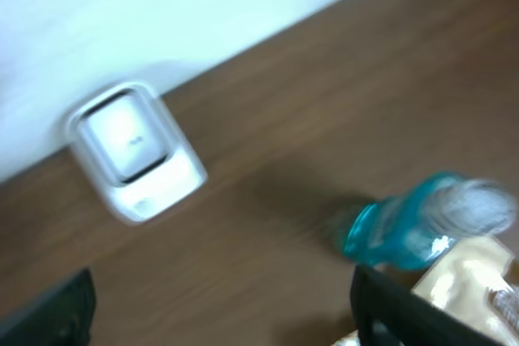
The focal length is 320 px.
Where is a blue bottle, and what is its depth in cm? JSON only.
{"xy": [407, 226], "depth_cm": 21.7}
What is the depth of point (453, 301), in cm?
29.5
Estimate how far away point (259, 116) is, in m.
0.400
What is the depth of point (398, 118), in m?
0.379
